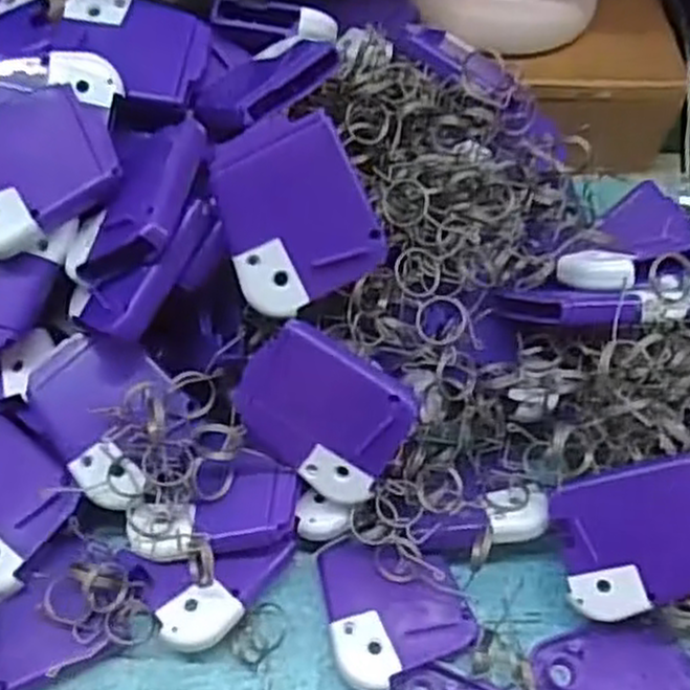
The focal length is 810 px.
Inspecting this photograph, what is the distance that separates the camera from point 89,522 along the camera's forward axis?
0.319 meters

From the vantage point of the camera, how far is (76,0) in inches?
13.28

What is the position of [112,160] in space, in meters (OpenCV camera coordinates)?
(-0.083, -0.066, 0.292)

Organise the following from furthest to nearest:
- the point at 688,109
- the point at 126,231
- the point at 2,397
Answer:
the point at 688,109
the point at 2,397
the point at 126,231

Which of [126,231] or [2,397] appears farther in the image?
[2,397]

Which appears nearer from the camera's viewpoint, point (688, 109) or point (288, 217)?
point (288, 217)

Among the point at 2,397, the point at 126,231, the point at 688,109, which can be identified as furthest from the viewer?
the point at 688,109

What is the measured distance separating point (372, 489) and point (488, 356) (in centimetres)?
7.2

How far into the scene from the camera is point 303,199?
28.3 centimetres

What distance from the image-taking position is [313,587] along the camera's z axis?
1.043 ft

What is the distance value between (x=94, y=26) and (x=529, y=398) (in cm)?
23.1

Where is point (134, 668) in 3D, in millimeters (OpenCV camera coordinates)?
(-78, 120, 297)

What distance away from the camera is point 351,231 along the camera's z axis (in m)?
0.288

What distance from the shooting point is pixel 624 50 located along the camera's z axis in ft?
1.409

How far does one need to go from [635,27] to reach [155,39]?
0.255 m

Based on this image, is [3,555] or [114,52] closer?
[3,555]

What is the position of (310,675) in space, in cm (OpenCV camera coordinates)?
(-1.3, 12.4, 30.0)

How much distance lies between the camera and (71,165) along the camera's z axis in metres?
0.289

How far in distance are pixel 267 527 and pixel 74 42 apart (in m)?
0.207

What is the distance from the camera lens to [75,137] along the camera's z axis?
291mm

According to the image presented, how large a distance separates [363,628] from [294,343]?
0.108 metres

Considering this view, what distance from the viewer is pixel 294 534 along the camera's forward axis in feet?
1.014

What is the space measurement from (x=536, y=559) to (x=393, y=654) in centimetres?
7.6
